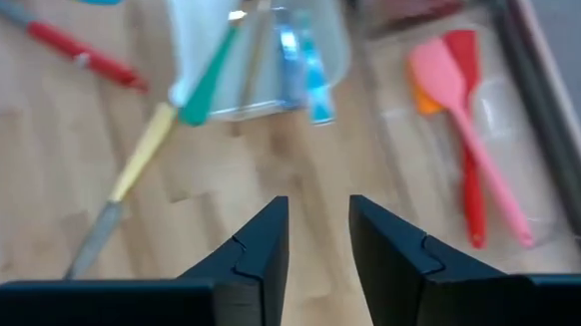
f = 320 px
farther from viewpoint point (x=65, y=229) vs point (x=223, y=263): Point (x=65, y=229)
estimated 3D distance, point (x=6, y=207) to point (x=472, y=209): 18.2 inches
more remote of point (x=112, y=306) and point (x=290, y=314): Point (x=290, y=314)
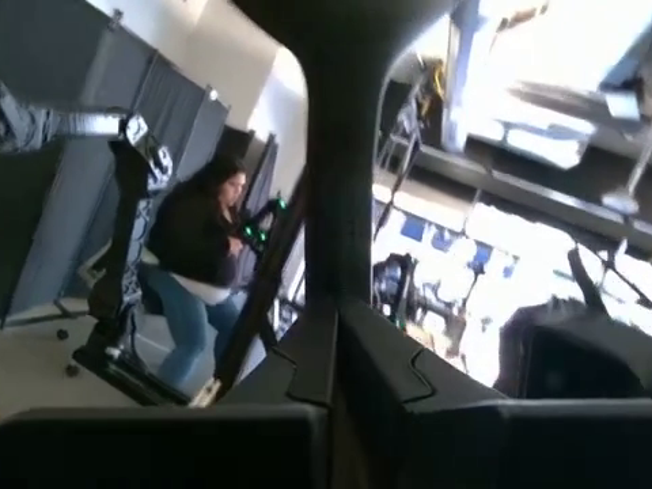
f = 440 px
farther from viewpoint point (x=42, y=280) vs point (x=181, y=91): Point (x=181, y=91)
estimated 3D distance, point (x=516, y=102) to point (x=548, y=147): 21.6 inches
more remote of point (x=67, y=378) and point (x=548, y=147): Point (x=548, y=147)
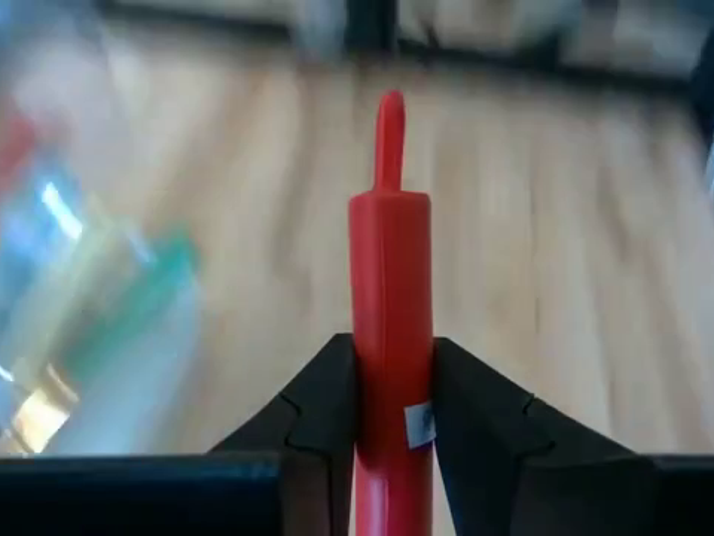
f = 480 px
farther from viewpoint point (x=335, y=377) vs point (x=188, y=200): Point (x=188, y=200)
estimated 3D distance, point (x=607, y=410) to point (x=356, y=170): 10.2 inches
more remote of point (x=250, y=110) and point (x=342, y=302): Point (x=250, y=110)
